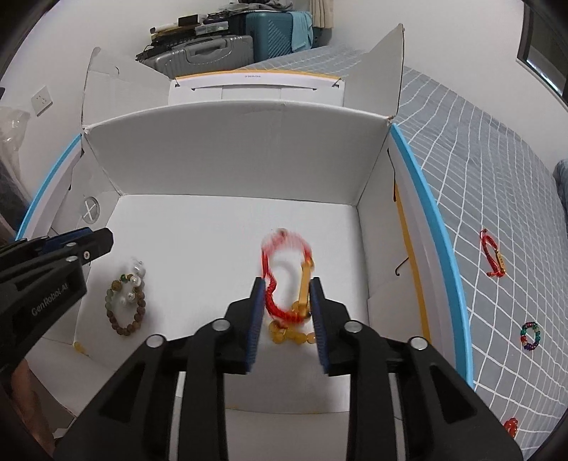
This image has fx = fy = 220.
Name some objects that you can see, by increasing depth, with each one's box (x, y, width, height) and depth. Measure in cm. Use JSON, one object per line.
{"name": "brown bead bracelet", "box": [105, 274, 41, 62], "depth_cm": 17.0}
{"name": "white cardboard box", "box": [19, 24, 453, 413], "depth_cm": 22.4}

